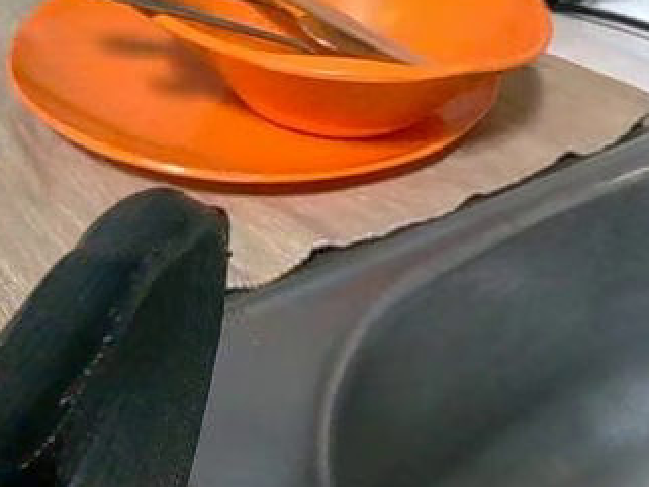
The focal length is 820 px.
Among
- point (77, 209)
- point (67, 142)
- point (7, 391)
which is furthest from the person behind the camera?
point (67, 142)

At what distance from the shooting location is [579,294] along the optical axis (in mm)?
389

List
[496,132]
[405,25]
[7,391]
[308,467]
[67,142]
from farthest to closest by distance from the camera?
1. [405,25]
2. [496,132]
3. [67,142]
4. [308,467]
5. [7,391]

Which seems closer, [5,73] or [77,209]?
[77,209]

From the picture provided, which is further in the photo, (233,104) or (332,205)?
(233,104)

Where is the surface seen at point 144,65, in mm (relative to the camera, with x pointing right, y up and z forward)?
(-86, 86, 398)

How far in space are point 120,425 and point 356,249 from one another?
0.741ft

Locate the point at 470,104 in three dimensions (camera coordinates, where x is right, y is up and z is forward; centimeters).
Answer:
(6.9, 6.5, 37.2)

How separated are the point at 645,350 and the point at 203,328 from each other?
39.9cm

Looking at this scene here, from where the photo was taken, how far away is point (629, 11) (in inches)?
21.28

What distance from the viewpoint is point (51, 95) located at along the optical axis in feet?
1.164

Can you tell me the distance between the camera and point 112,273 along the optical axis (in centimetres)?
7.7

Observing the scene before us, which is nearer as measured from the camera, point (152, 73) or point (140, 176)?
point (140, 176)

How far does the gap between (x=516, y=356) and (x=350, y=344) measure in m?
0.139

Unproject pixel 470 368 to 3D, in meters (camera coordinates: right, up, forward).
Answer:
(0.063, -0.054, 0.350)

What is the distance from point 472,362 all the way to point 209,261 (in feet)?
0.889

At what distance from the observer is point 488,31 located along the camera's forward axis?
14.96 inches

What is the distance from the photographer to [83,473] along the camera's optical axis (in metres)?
0.067

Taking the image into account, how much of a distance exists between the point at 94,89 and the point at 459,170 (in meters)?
0.167

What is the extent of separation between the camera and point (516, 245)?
335 mm

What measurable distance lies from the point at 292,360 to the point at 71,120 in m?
0.147

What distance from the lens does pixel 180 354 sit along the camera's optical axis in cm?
8.7

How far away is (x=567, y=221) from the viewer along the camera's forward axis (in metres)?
0.352
